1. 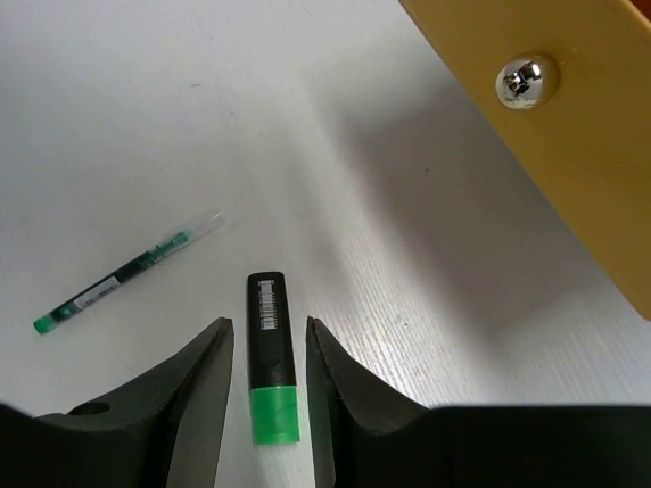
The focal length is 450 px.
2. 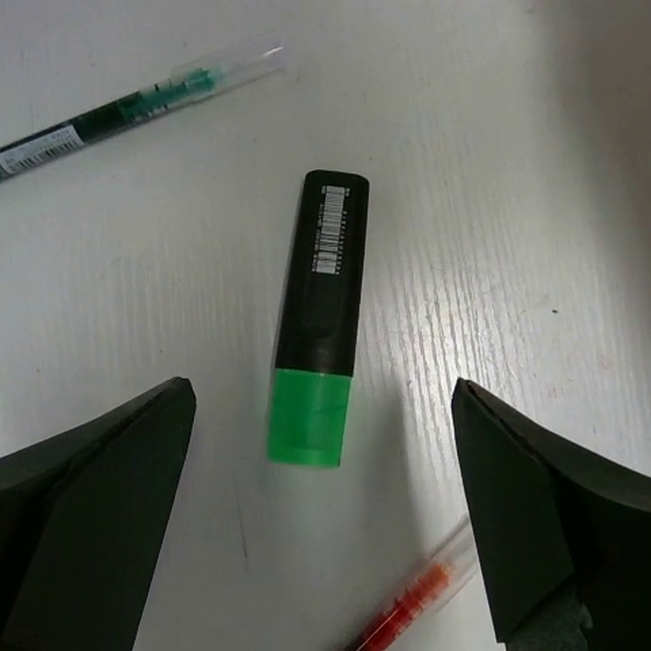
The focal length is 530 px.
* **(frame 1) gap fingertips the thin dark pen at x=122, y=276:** 177 millimetres
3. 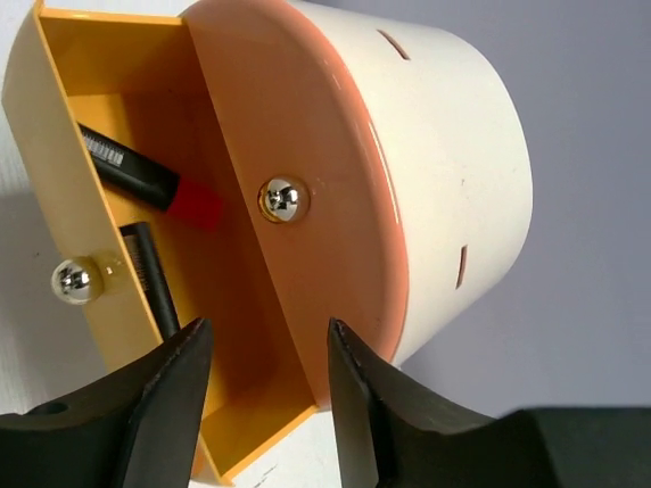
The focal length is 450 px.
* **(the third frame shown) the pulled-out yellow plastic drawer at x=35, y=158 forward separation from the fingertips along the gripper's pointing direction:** 101 millimetres
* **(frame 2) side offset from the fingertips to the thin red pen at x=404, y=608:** right by 28 millimetres
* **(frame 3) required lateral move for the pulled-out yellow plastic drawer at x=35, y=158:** left
